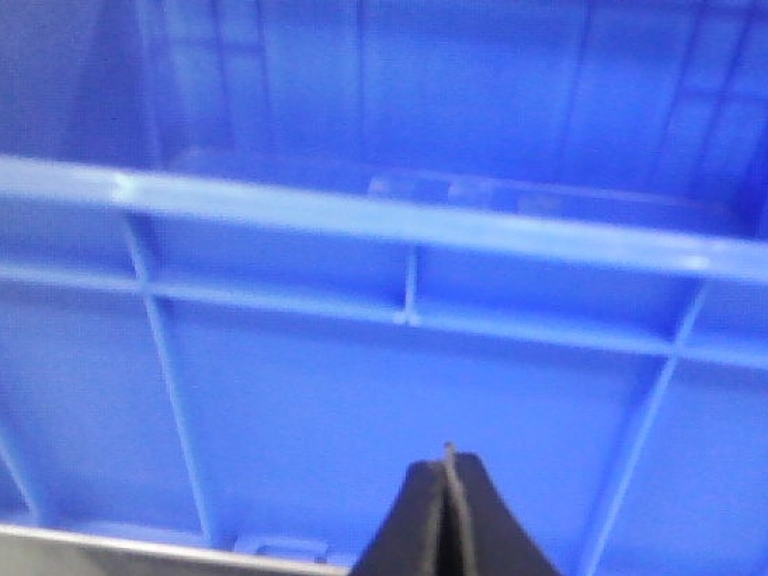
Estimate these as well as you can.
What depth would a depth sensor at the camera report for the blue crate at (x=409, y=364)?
The blue crate at (x=409, y=364) appears at a camera distance of 192 millimeters.
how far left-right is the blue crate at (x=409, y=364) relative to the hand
Measured sideways from the fingers, the position of the blue crate at (x=409, y=364) is 9 millimeters left.
